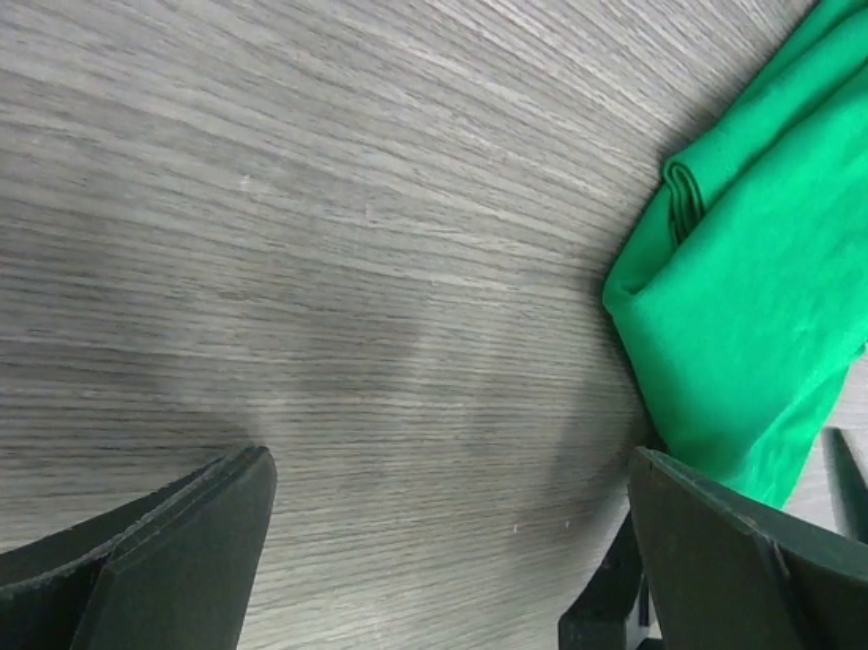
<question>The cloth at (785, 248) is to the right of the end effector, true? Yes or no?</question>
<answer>Yes.</answer>
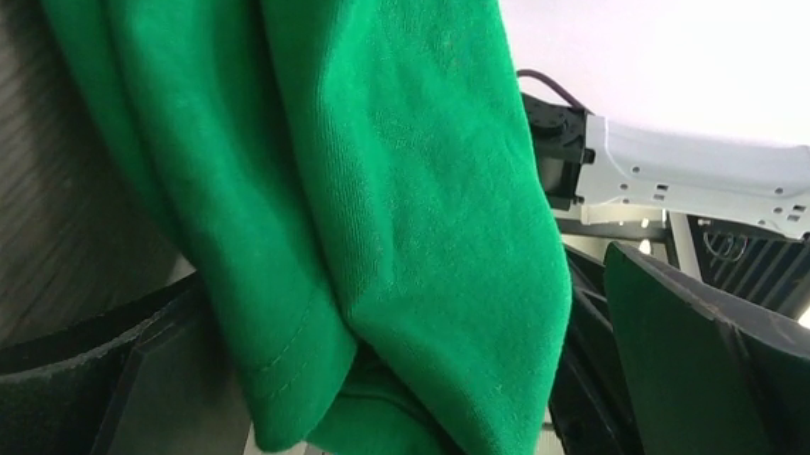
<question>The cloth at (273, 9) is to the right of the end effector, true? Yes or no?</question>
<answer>No.</answer>
